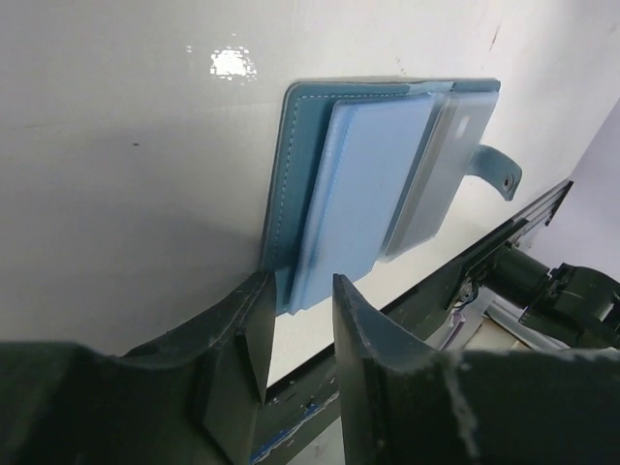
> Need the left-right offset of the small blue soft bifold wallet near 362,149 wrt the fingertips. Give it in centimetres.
Approximately 2.2 cm to the right.
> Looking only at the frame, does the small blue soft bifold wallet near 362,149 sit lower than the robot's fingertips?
No.
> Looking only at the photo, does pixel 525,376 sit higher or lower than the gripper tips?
Pixel 525,376 is lower in the photo.
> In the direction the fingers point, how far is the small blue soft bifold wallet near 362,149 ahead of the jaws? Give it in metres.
0.032 m ahead.
